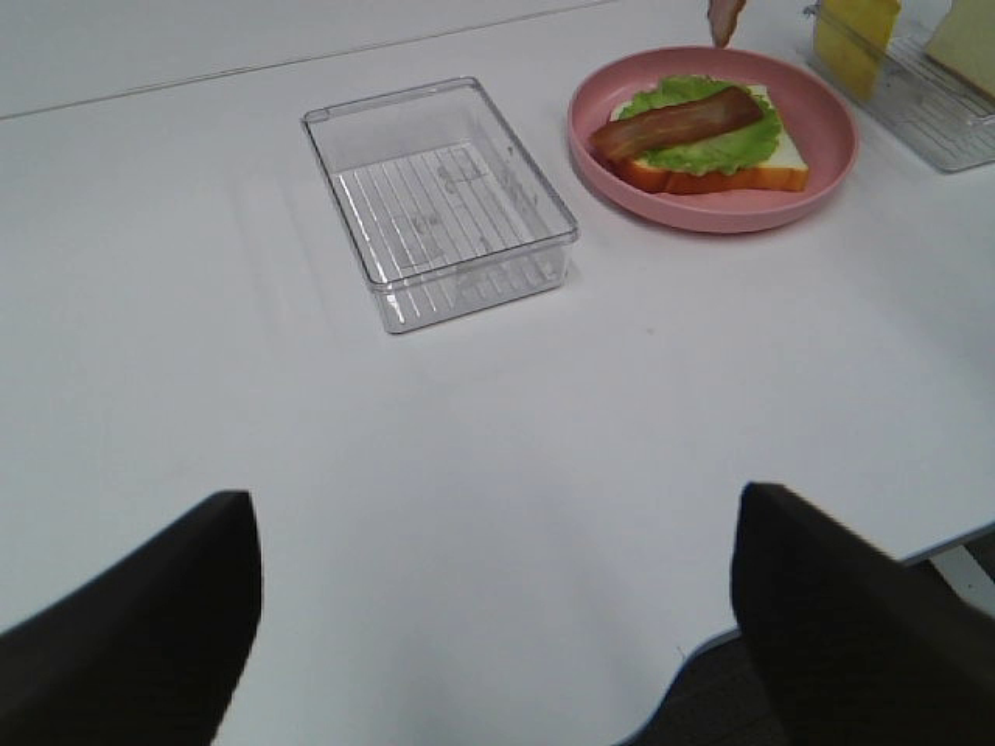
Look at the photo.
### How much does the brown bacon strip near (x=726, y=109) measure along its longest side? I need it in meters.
0.125

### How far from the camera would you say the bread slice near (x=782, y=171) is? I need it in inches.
21.3

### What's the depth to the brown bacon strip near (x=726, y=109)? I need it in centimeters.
56.6

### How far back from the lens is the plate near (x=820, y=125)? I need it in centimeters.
58.2

